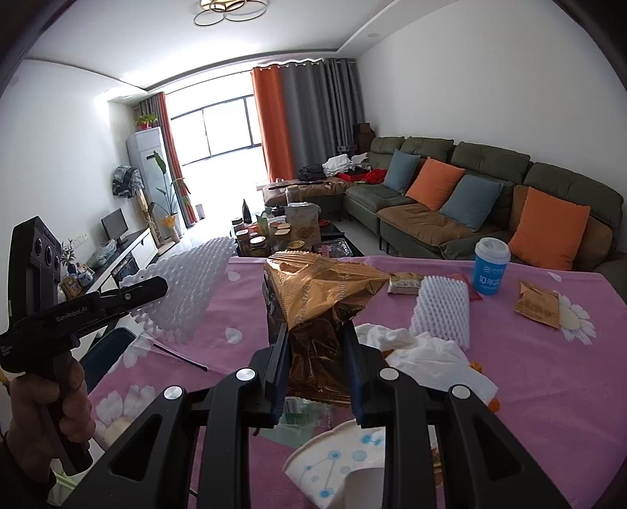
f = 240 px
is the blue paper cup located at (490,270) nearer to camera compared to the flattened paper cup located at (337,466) no
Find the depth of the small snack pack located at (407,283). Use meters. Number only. 0.341
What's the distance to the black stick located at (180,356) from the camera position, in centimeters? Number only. 27.4
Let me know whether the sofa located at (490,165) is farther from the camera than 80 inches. no
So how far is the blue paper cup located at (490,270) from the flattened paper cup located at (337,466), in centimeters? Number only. 32.1
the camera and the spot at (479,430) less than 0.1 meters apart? yes
